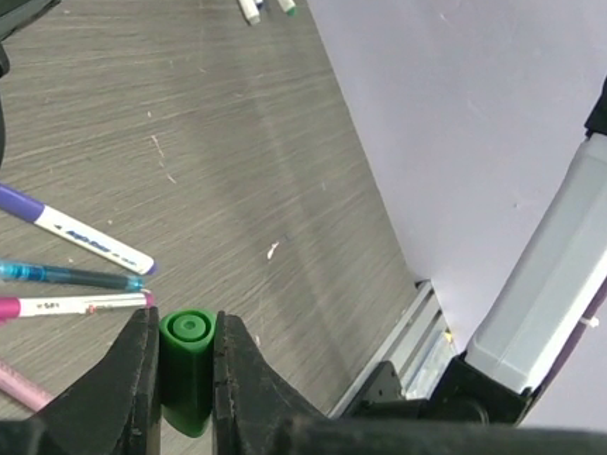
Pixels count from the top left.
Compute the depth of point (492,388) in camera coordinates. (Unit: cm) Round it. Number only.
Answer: 49
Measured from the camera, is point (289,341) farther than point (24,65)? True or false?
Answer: True.
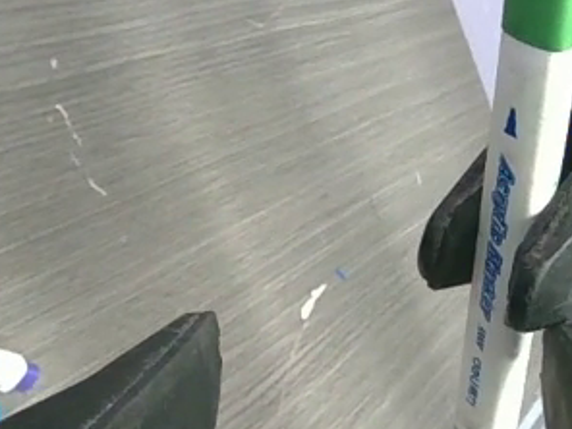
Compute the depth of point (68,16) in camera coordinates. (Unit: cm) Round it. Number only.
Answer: 35
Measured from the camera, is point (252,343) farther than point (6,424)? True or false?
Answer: True.
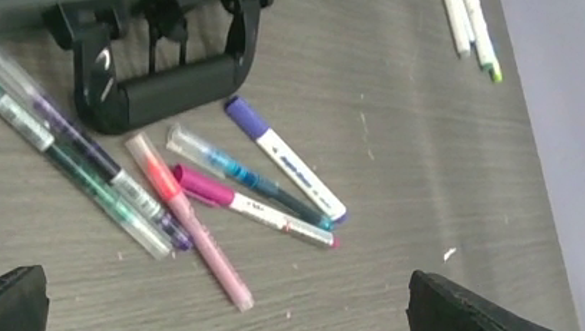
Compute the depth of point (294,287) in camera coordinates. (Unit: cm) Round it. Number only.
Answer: 40
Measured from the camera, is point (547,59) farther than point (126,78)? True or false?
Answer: True.
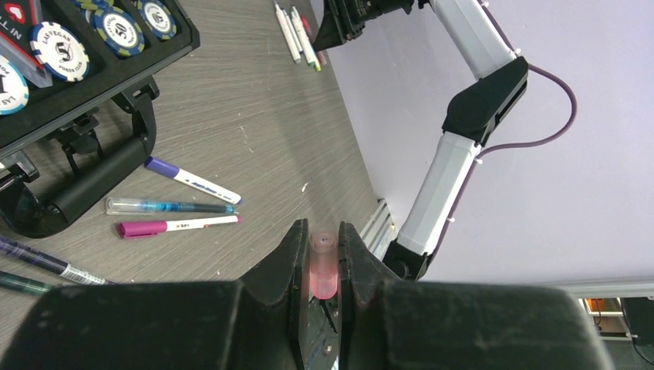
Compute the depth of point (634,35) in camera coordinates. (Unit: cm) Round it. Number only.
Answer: 57
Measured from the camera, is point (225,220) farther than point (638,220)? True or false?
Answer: False.
